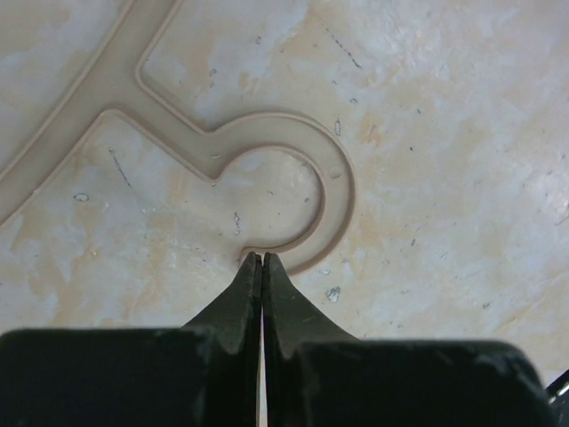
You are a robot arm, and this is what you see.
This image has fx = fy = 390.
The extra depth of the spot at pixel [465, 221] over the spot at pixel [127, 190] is 0.034 meters.
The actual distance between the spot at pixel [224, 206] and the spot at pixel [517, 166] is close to 0.142 meters.
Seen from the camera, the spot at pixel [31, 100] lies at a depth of 0.145 meters.
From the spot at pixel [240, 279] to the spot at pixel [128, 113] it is 0.088 meters.
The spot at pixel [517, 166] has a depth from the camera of 0.191 meters.
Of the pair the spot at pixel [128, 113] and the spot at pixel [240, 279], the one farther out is the spot at pixel [128, 113].
